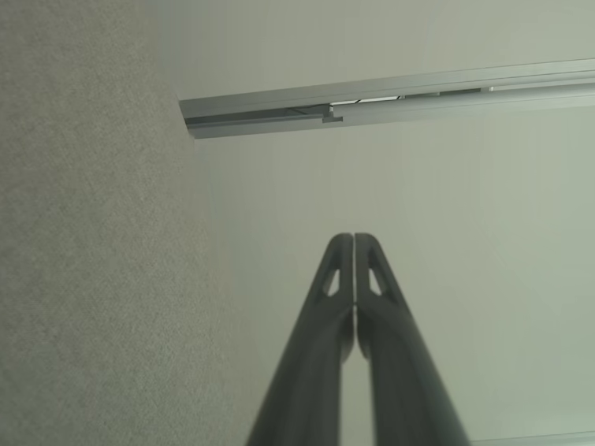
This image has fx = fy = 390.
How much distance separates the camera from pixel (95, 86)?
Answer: 0.246 m
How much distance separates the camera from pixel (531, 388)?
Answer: 0.938 m
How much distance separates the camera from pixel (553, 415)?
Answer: 0.983 m
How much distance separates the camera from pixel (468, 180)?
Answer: 0.677 m
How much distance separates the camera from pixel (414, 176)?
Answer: 0.689 m
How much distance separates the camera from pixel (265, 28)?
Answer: 0.589 m
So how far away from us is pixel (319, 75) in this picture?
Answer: 0.614 m
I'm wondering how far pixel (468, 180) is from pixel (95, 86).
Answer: 0.613 m
